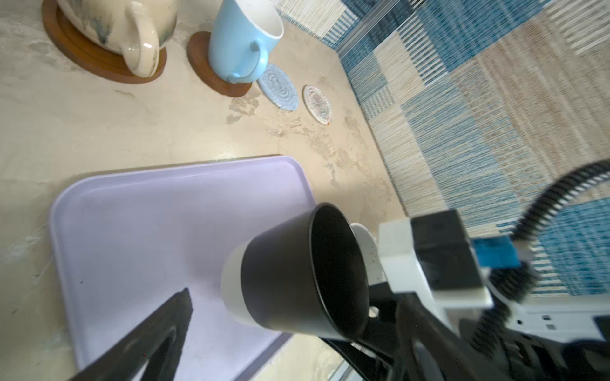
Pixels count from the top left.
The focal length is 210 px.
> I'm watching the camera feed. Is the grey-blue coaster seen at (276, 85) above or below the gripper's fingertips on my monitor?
above
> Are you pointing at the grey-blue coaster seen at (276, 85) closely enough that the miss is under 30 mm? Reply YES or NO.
NO
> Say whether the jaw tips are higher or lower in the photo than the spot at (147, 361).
higher
